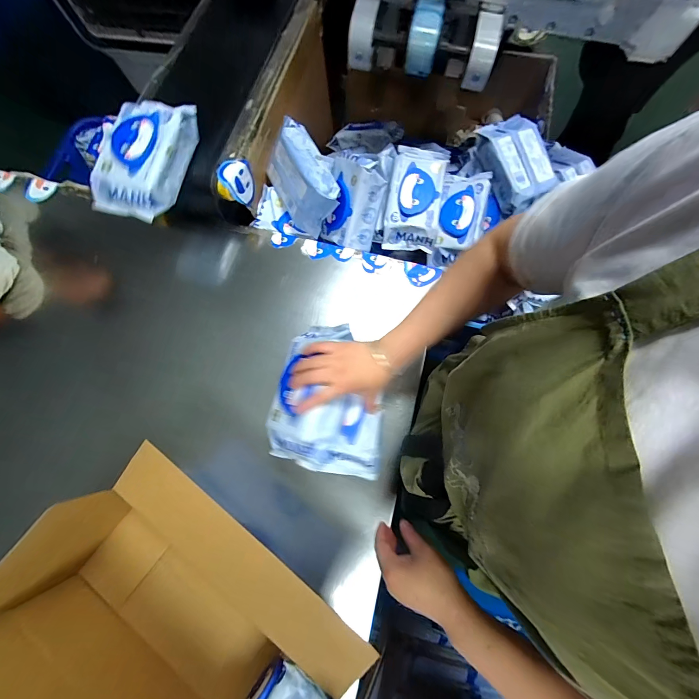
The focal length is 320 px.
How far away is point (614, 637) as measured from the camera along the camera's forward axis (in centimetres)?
15.8

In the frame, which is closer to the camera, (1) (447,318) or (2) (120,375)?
(1) (447,318)

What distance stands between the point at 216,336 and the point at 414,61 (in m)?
0.661

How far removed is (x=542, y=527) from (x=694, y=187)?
19.5 cm

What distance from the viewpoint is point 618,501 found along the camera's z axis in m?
0.162

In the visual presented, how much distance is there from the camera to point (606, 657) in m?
0.161

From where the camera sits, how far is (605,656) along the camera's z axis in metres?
0.162

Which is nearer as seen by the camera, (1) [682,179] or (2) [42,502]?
(1) [682,179]

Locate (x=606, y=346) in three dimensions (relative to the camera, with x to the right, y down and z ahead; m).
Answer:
(0.138, -0.002, 0.171)

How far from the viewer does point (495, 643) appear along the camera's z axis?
0.317 meters

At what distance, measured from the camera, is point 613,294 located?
0.167m

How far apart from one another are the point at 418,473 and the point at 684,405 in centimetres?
32.1

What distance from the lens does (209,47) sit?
0.926 metres

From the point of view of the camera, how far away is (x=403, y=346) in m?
0.430

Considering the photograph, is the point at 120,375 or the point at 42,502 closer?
the point at 120,375

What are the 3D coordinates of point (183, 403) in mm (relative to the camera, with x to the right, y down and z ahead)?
(-442, 143, 850)

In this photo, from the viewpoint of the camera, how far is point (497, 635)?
0.323 meters

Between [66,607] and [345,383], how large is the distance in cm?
53.1

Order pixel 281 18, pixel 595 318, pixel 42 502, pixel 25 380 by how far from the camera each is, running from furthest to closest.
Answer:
1. pixel 42 502
2. pixel 281 18
3. pixel 25 380
4. pixel 595 318

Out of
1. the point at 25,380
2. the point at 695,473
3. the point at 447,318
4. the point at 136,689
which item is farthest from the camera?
the point at 25,380

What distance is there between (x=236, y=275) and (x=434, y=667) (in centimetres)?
80.4

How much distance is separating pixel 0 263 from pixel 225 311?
48.1 centimetres

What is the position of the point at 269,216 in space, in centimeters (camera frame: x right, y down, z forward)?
(-18.1, -29.8, 71.8)
